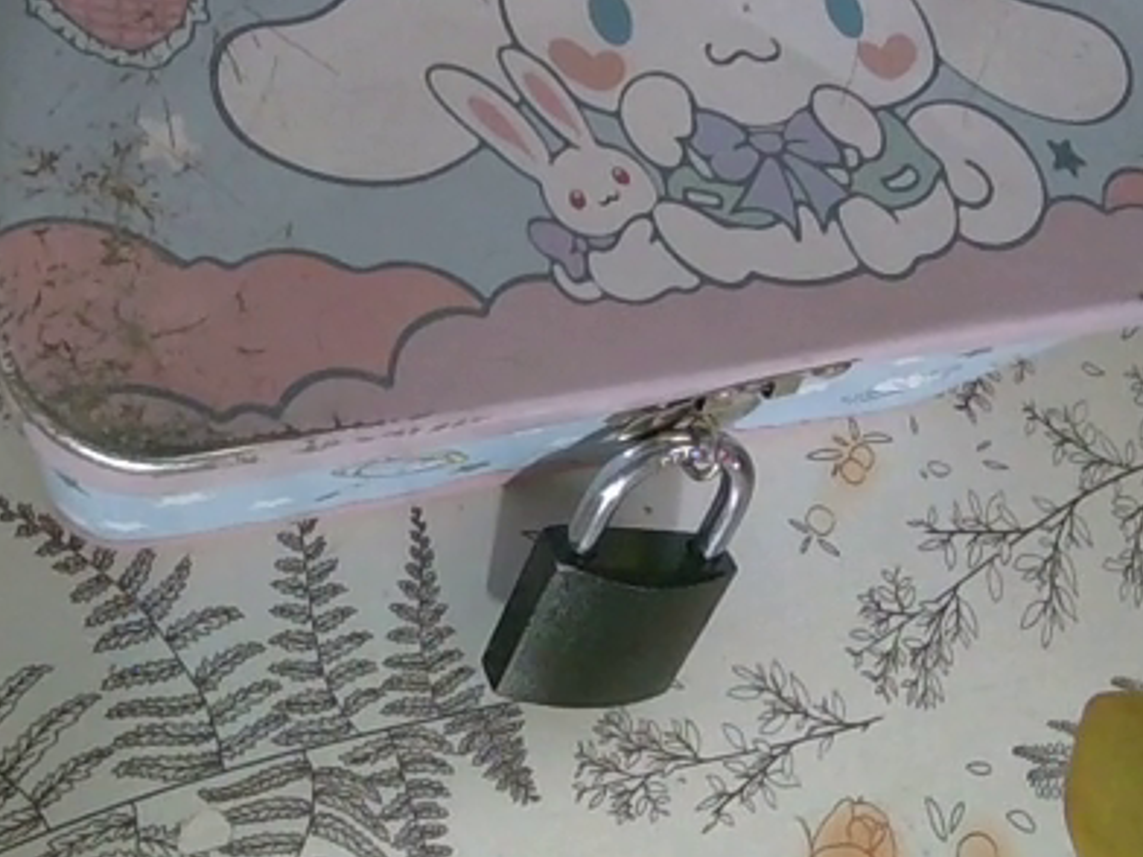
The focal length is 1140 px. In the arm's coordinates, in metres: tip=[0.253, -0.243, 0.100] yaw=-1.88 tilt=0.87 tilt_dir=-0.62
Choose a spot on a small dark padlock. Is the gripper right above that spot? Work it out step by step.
Small dark padlock: pixel (607, 610)
Going straight down, the gripper lands at: (301, 770)
Offset right in the picture ≈ 0.039 m
Offset up in the picture ≈ 0.021 m
Picture right, in the arm's axes = (cos(yaw), sin(yaw)) = (cos(-1.88), sin(-1.88)) = (-0.304, -0.953)
Picture up, in the arm's axes = (-sin(yaw), cos(yaw)) = (0.953, -0.304)
Move = offset right × picture right + offset up × picture up = 0.039 × (-0.304, -0.953) + 0.021 × (0.953, -0.304) = (0.008, -0.044) m
Target = tip + move = (0.253, -0.243) + (0.008, -0.044) = (0.261, -0.287) m
Length of the move = √(0.008² + (-0.044)²) = 0.045 m
Lined up (within 0.02 m)? 0.045 ≥ 0.02, so no
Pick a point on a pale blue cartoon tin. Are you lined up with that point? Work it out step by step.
Pale blue cartoon tin: pixel (555, 24)
Going straight down, the gripper lands at: (301, 770)
Offset right in the picture ≈ 0.012 m
Offset up in the picture ≈ 0.080 m
Picture right, in the arm's axes = (cos(yaw), sin(yaw)) = (cos(-1.88), sin(-1.88)) = (-0.304, -0.953)
Picture up, in the arm's axes = (-sin(yaw), cos(yaw)) = (0.953, -0.304)
Move = offset right × picture right + offset up × picture up = 0.012 × (-0.304, -0.953) + 0.080 × (0.953, -0.304) = (0.073, -0.036) m
Target = tip + move = (0.253, -0.243) + (0.073, -0.036) = (0.326, -0.279) m
Length of the move = √(0.073² + (-0.036)²) = 0.081 m
Lined up (within 0.02 m)? 0.081 ≥ 0.02, so no
